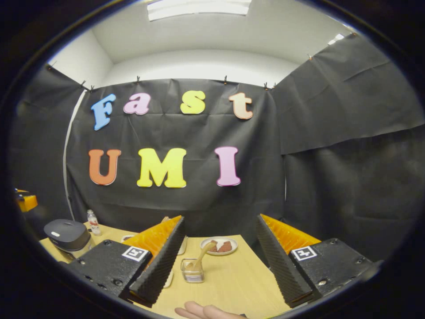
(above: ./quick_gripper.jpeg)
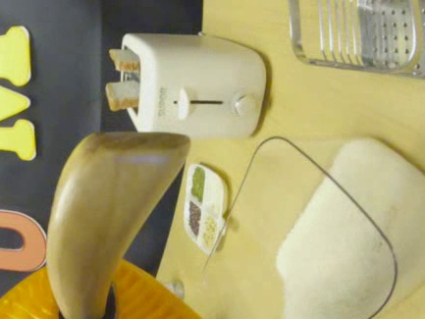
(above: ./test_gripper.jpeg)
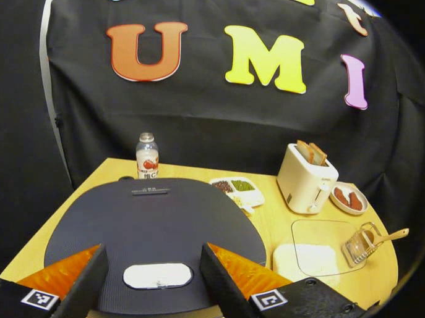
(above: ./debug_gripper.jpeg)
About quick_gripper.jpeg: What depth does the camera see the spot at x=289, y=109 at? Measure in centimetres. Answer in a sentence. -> It's roughly 98.3 centimetres from the lens.
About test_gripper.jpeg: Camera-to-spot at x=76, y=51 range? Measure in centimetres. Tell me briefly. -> Roughly 60.1 centimetres from the viewpoint.
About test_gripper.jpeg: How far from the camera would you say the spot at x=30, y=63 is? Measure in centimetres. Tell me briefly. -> 58.3 centimetres.
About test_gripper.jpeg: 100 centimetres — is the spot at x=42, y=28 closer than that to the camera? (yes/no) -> yes
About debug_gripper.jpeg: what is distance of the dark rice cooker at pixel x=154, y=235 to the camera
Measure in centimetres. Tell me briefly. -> Maybe 16.8 centimetres.
